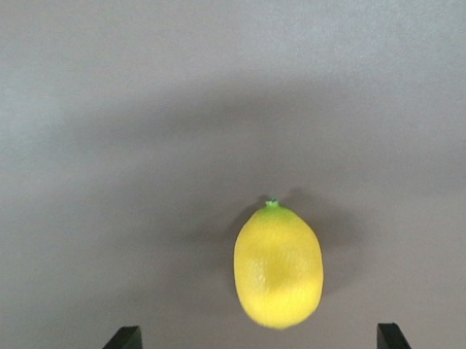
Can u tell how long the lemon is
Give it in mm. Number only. 80
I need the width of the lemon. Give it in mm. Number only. 56
